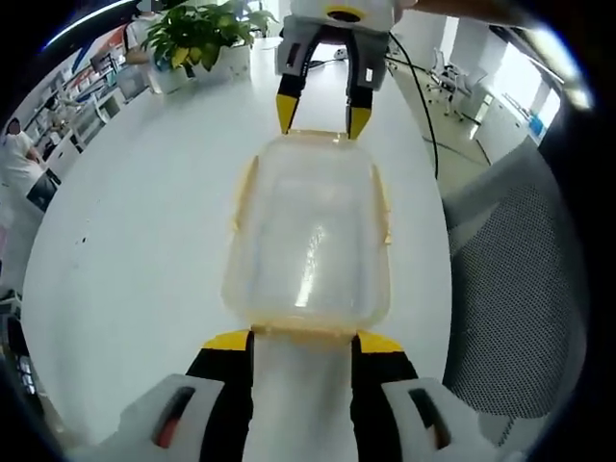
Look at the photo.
Query: Pixel column 171, row 166 or pixel column 344, row 346, farther from camera?
Result: Pixel column 171, row 166
Query: depth check: pixel column 209, row 137 beyond pixel column 443, row 327?
Result: Yes
Query: What's the distance from my viewpoint to pixel column 154, row 190?
Result: 10.0 in
